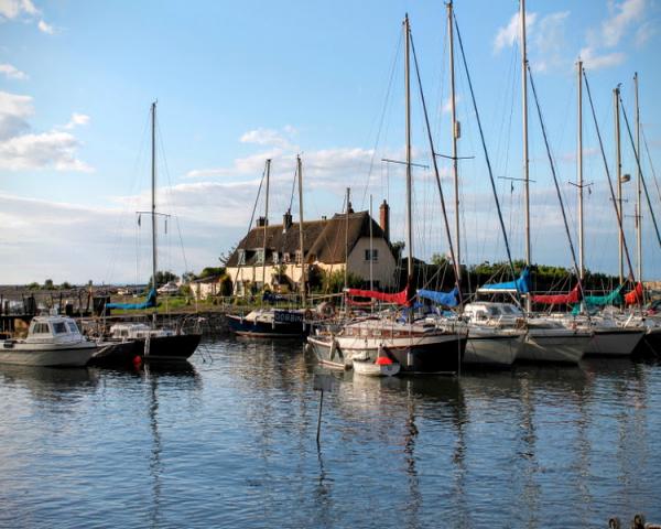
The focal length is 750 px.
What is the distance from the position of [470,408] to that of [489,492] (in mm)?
10687

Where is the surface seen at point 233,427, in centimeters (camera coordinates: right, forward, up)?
(-335, 2588, -558)

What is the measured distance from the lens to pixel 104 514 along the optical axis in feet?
55.0

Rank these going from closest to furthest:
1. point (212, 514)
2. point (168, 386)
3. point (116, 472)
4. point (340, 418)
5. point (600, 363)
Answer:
1. point (212, 514)
2. point (116, 472)
3. point (340, 418)
4. point (168, 386)
5. point (600, 363)

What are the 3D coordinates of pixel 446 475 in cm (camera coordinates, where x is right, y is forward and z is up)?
(301, 1950, -546)

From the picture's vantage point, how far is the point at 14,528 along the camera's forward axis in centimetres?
1588

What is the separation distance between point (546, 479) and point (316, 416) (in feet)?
34.2

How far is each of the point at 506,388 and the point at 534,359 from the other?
28.6 ft

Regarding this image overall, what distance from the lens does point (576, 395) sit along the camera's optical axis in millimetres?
31625

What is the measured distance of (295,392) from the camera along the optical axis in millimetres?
33125

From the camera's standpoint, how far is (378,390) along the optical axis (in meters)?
32.8

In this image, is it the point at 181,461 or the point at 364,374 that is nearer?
the point at 181,461

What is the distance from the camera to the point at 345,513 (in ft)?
54.6

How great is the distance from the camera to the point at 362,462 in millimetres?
20844

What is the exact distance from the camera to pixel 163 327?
158 feet

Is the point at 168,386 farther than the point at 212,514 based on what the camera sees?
Yes

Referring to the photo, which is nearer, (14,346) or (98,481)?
(98,481)

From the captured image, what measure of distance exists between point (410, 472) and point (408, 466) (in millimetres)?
531

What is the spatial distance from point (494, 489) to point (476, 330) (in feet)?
70.2

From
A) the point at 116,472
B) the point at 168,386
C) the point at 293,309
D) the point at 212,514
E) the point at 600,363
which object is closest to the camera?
the point at 212,514

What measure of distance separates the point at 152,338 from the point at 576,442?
27.1 metres

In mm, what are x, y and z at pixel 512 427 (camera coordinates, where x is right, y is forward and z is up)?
(6117, 25281, -5452)

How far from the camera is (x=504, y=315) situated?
42.3 m
